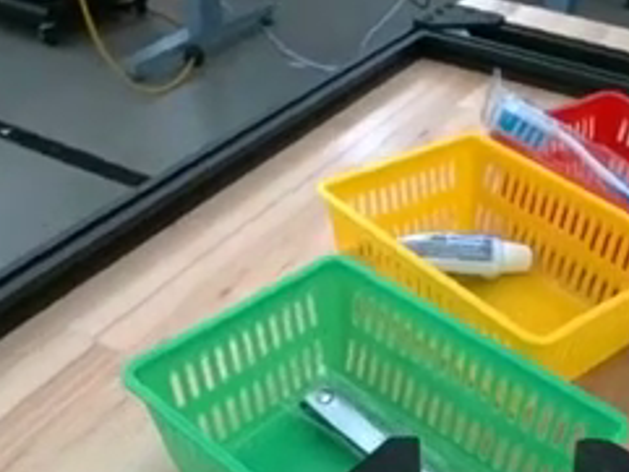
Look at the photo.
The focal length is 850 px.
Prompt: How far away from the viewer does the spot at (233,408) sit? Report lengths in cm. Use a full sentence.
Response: The spot at (233,408) lies at roughly 34.7 cm from the camera.

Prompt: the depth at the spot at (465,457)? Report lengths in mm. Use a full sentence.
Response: Measured from the camera, the spot at (465,457) is 338 mm away.

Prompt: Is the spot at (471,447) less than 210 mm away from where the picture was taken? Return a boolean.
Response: false

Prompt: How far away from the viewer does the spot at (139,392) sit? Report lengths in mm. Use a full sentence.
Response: The z-distance from the camera to the spot at (139,392) is 300 mm.

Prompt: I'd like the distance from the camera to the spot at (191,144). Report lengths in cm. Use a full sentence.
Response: The spot at (191,144) appears at a camera distance of 242.4 cm.

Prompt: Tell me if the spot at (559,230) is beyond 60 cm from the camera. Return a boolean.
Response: false

